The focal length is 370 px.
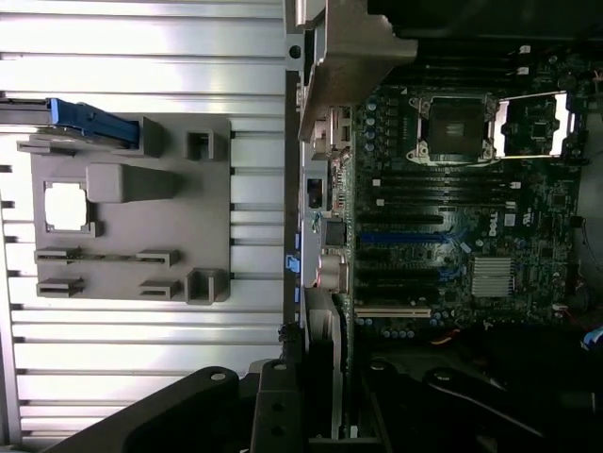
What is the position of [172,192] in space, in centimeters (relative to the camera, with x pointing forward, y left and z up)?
(40.8, 14.1, 4.3)

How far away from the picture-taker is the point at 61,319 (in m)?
0.435

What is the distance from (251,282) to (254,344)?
0.247 feet

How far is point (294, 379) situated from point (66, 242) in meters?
0.408

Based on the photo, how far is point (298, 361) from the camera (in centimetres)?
11.3

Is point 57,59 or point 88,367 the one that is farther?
point 88,367

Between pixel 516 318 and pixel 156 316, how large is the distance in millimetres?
416

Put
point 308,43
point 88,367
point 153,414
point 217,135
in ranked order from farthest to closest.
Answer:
point 88,367 → point 217,135 → point 308,43 → point 153,414

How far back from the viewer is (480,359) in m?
0.352

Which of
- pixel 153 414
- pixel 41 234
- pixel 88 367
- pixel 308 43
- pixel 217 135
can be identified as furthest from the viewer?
pixel 88 367

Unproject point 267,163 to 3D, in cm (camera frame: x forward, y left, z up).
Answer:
(41.2, 3.7, 7.5)

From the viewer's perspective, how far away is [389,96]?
38.6 centimetres

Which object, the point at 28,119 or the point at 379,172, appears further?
the point at 379,172

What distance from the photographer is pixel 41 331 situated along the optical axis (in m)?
0.437

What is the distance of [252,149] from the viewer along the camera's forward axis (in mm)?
410

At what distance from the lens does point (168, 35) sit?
15.58 inches

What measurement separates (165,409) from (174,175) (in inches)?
14.05

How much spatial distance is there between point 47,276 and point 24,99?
239 millimetres

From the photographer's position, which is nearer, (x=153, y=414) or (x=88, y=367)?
(x=153, y=414)

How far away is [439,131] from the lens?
0.390 metres

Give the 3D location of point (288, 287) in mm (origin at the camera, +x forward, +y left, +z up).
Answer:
(414, 13, -63)

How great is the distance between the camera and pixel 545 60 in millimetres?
386

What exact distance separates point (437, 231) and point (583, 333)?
194mm
